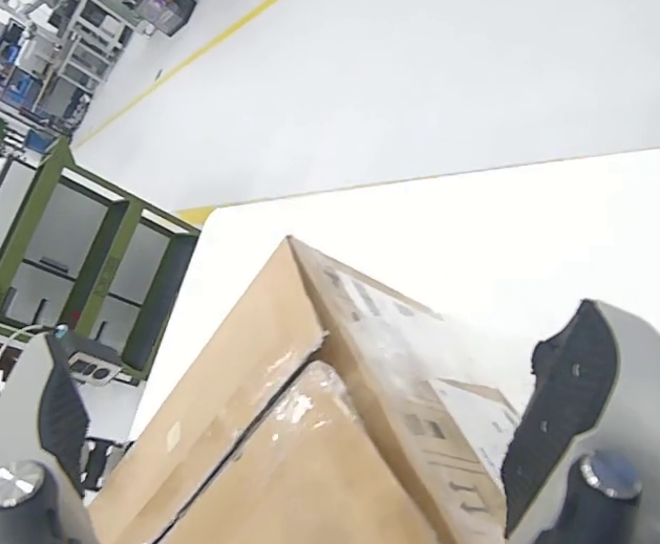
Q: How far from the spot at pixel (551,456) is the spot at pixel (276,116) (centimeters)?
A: 229.4 cm
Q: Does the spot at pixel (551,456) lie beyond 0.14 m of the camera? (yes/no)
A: No
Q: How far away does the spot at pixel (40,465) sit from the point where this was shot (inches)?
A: 3.0 in
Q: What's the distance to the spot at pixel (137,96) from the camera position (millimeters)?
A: 4191 mm
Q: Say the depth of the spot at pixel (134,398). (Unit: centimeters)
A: 214.3 cm
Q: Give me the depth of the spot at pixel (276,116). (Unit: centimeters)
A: 224.2 cm
